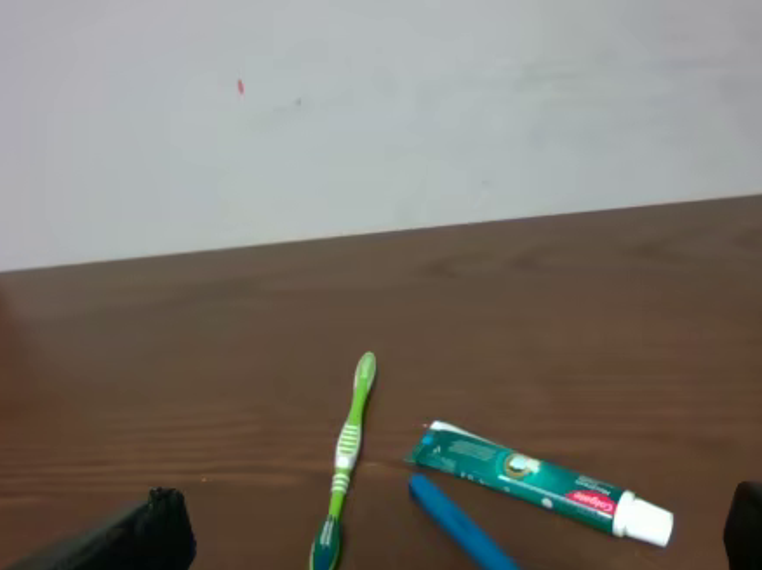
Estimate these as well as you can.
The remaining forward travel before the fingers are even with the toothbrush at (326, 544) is 12.6 centimetres.
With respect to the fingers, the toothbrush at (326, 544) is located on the left.
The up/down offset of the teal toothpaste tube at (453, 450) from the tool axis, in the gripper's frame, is 13.6 centimetres down.
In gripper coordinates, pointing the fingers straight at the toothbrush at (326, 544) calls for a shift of 5.7 centimetres left and 15.0 centimetres down.
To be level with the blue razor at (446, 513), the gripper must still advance 13.6 centimetres.
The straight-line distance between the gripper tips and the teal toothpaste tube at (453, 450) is 22.5 centimetres.
